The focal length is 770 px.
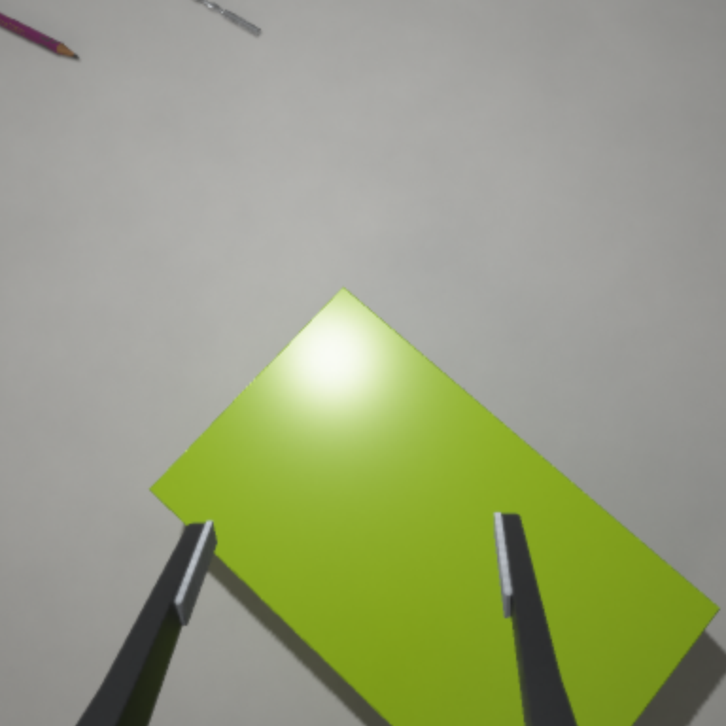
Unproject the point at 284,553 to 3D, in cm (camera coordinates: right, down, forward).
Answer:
(-3.6, 8.8, 36.1)

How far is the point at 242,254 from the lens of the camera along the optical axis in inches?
18.47

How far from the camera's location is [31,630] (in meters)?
0.425

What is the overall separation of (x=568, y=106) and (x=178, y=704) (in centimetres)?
41.4

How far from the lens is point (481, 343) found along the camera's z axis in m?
0.445

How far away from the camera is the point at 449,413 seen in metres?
0.371

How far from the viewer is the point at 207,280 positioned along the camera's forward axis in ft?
1.531

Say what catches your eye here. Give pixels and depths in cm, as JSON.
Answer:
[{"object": "pencil", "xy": [8, 23], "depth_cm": 51.1}, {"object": "box", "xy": [407, 554], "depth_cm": 35.7}]

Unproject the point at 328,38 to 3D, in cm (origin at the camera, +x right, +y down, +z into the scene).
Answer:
(-2.2, -21.2, 50.2)

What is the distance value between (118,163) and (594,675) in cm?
39.8

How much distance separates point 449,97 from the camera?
19.13 inches

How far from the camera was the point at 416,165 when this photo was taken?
47.6 centimetres

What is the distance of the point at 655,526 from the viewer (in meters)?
0.414
